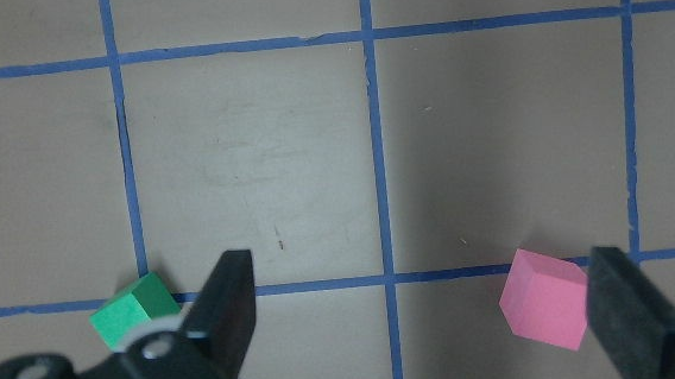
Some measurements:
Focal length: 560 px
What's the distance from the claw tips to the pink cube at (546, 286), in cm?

34.9

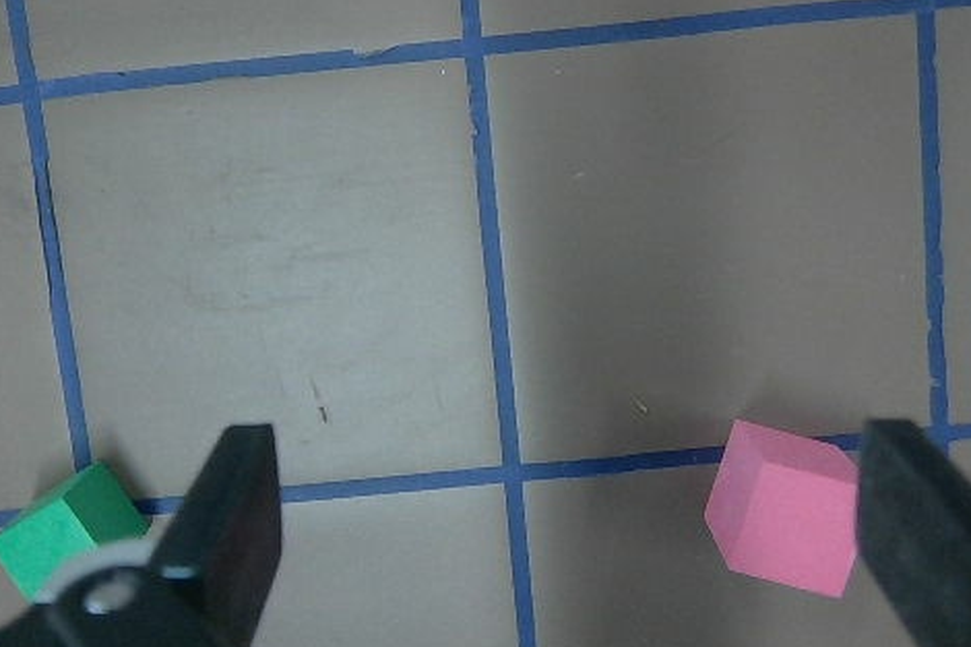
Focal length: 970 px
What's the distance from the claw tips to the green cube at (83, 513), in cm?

42.4

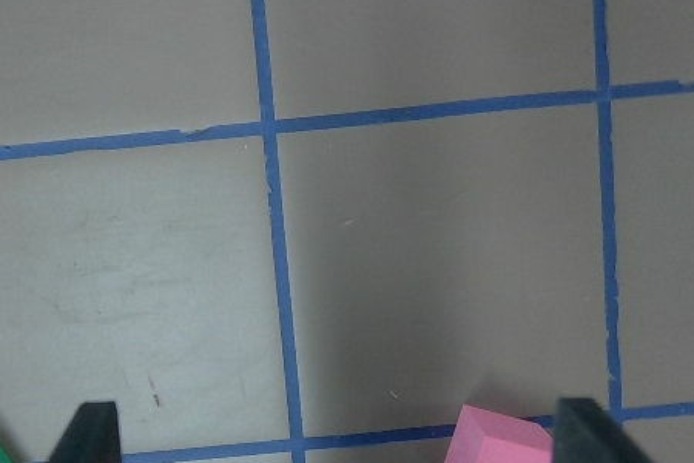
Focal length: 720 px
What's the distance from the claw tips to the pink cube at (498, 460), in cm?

35.1

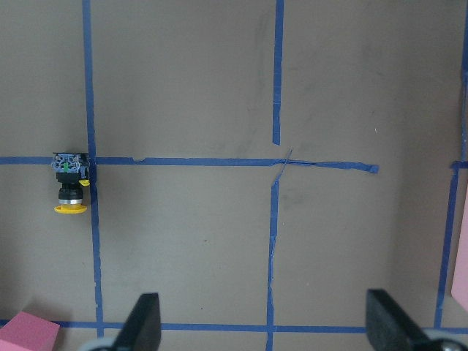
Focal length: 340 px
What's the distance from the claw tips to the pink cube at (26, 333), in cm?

43.2

